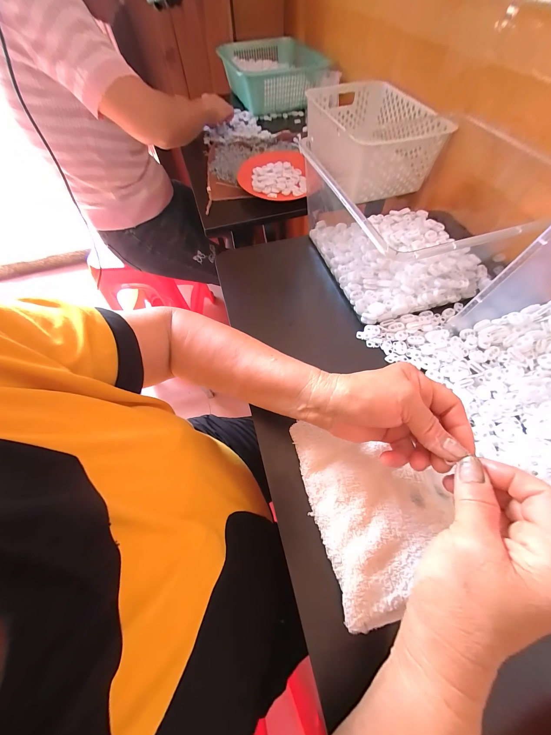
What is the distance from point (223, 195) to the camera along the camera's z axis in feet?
1.866

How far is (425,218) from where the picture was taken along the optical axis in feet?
1.648

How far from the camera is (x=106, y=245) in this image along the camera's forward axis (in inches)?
30.03

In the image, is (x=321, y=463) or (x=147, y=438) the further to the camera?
(x=321, y=463)

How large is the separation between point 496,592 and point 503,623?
0.014 meters

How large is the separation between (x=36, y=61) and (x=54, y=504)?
0.750 metres

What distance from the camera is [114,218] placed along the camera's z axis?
68.1 cm

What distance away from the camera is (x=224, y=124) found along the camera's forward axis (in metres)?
0.737

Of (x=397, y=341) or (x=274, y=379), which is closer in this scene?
(x=274, y=379)

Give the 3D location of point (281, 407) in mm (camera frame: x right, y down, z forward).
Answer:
(6, 41, 257)

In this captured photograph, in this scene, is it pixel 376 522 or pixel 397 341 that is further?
pixel 397 341

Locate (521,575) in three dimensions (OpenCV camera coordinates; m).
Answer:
(0.129, 0.109, 0.131)

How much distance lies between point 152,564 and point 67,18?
78.9 centimetres

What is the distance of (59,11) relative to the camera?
1.327 ft

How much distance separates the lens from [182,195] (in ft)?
2.681

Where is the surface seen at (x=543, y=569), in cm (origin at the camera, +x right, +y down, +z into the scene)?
(13.8, 10.4, 12.8)

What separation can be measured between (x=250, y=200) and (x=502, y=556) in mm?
643

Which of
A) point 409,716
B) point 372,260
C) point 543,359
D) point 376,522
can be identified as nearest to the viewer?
point 409,716

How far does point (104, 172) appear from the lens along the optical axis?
60.7cm

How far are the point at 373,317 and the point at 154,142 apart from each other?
589mm

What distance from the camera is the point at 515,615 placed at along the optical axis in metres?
0.127

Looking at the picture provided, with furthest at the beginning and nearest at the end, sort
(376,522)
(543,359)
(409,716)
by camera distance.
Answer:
(543,359), (376,522), (409,716)

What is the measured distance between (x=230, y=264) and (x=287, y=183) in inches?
10.20
